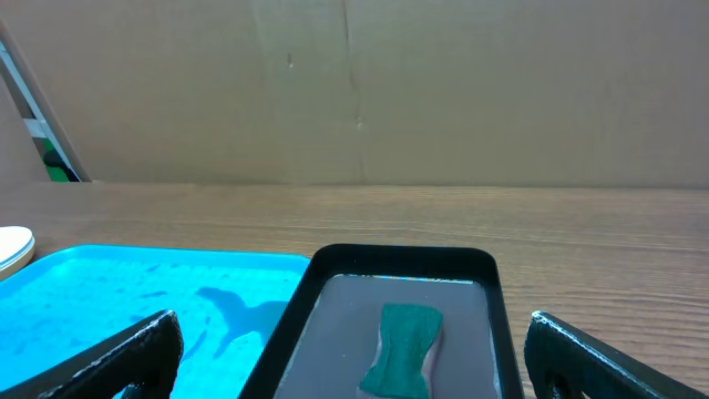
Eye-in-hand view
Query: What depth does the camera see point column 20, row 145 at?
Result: The z-distance from the camera to point column 20, row 145 is 0.888 meters.
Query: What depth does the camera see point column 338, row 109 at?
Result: The z-distance from the camera to point column 338, row 109 is 0.606 meters.
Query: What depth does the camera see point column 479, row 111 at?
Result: The z-distance from the camera to point column 479, row 111 is 0.551 meters.
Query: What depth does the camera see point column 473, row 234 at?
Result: The z-distance from the camera to point column 473, row 234 is 0.472 meters.
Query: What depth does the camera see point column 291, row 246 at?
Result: The z-distance from the camera to point column 291, row 246 is 0.494 meters.
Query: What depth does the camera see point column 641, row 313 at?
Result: The z-distance from the camera to point column 641, row 313 is 0.323 meters.
